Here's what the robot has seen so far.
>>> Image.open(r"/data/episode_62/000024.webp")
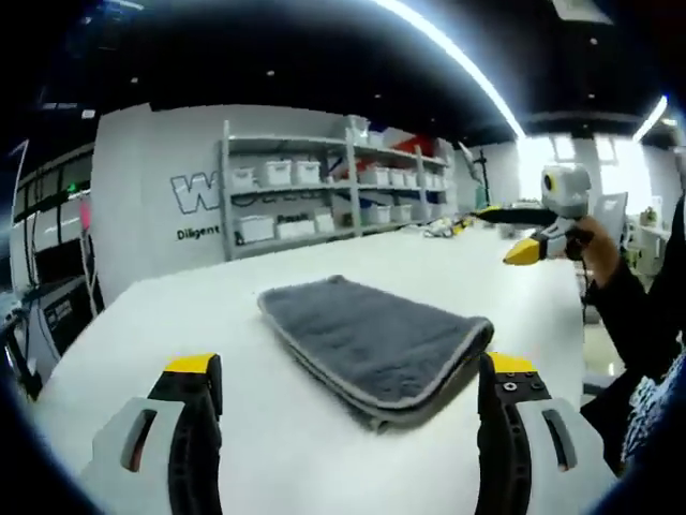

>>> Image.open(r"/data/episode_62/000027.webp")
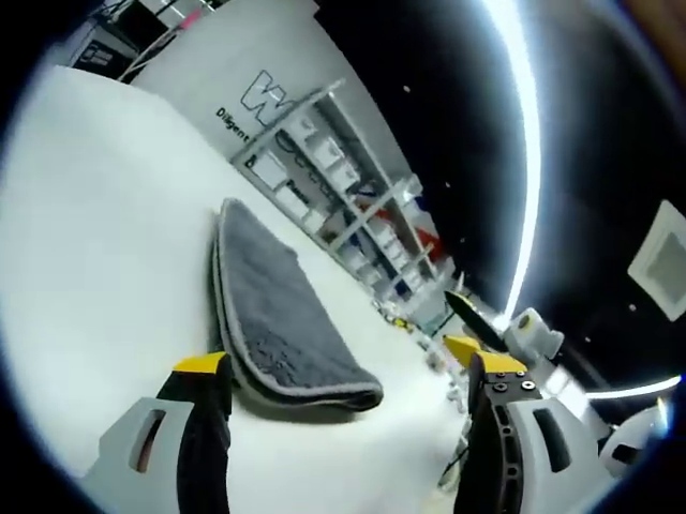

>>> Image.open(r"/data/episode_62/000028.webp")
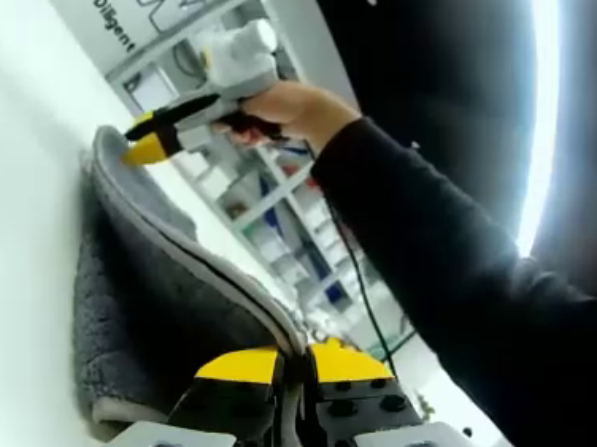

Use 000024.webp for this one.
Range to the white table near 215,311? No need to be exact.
0.4 m
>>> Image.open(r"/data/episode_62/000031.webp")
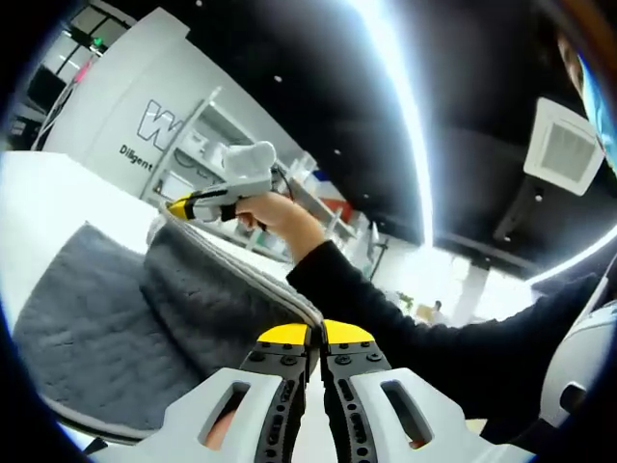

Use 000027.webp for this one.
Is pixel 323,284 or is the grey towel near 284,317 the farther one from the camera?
pixel 323,284
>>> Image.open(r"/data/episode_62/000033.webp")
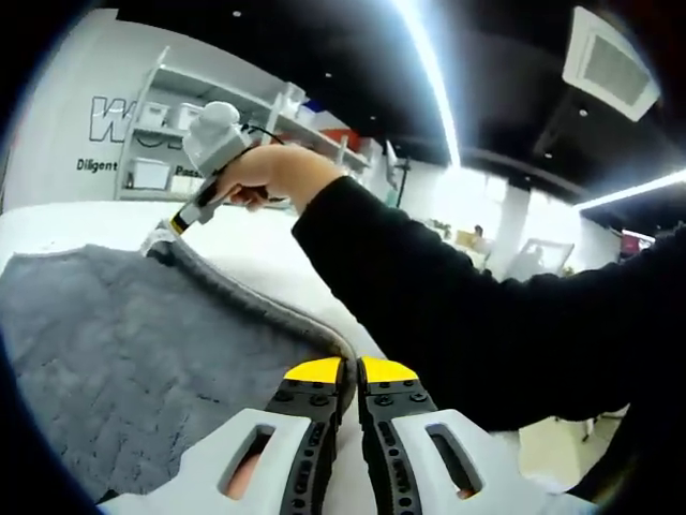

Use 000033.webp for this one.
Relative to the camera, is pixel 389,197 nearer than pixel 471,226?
yes
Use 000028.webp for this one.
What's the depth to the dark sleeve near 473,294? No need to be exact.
0.3 m
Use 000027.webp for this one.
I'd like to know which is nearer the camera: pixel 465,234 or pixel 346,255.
pixel 346,255
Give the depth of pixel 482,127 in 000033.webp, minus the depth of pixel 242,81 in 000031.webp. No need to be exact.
0.5 m
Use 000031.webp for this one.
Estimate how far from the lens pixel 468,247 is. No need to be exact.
3.9 m
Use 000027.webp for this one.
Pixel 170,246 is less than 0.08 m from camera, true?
no
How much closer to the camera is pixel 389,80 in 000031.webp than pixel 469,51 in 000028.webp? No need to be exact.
0.5 m
